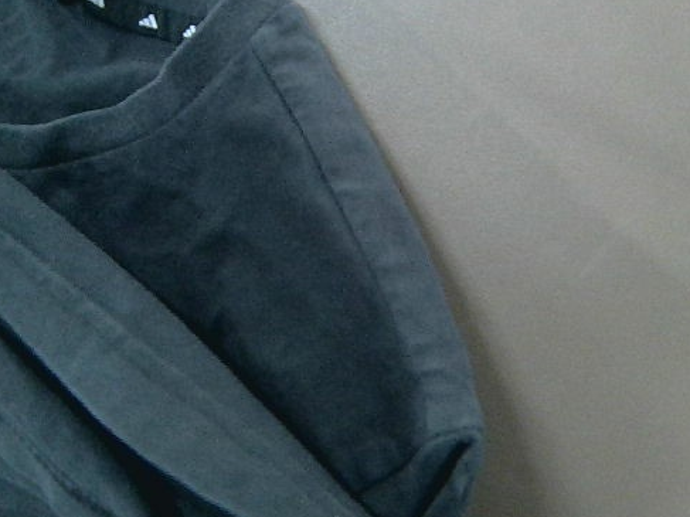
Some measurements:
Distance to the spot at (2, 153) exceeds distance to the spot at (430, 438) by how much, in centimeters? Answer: 4.1
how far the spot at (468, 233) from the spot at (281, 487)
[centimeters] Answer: 8.9
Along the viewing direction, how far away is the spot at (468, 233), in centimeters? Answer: 19.7
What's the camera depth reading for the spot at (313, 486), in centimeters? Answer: 17.4
